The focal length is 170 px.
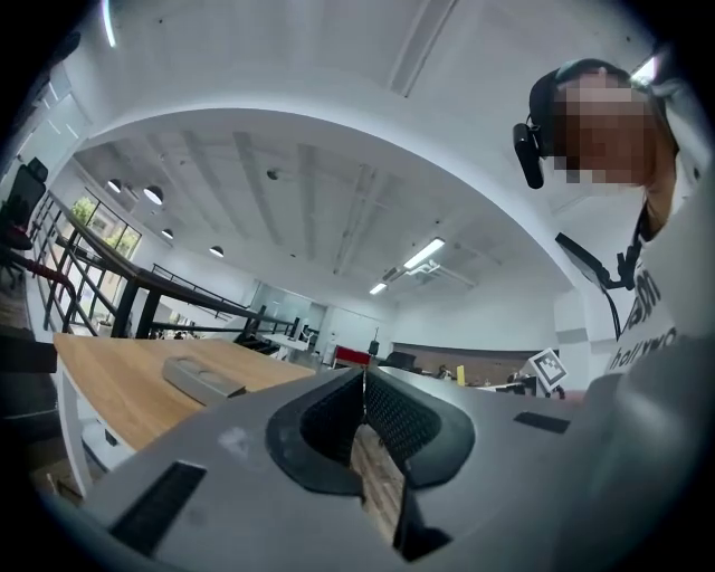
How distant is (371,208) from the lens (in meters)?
3.060

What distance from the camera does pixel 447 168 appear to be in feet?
2.950

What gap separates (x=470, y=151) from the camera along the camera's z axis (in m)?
1.155

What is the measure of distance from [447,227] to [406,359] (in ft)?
8.110

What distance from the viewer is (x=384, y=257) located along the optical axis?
4.737 metres

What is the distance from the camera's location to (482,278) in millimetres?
3183

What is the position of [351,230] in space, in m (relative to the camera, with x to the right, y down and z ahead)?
(-0.241, -1.299, 3.873)

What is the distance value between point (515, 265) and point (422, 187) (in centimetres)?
277.4

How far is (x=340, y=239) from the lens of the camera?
4.629m

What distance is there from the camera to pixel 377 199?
296.5 centimetres

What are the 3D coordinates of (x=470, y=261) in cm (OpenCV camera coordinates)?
(238.3, -51.3, 329.0)

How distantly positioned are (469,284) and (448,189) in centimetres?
294.4

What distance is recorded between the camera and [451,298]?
3.952 metres

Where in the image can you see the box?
[200, 379]

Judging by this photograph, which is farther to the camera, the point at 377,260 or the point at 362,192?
the point at 377,260

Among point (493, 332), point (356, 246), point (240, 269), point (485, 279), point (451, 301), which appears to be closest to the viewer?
point (493, 332)

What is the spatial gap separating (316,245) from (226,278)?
11.993 feet

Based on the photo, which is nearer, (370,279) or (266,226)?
(266,226)
